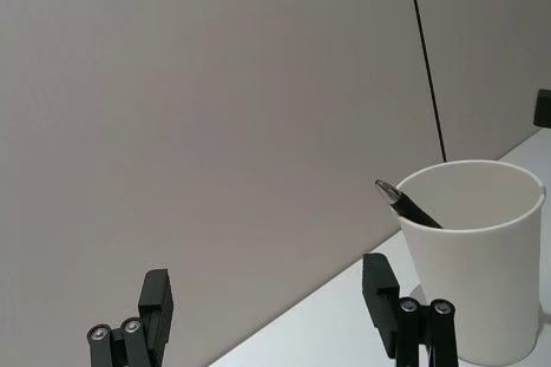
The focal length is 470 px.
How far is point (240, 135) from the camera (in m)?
0.362
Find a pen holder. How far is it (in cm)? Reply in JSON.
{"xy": [478, 264], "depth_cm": 26.2}
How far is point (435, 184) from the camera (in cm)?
32.6
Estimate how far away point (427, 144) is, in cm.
47.1
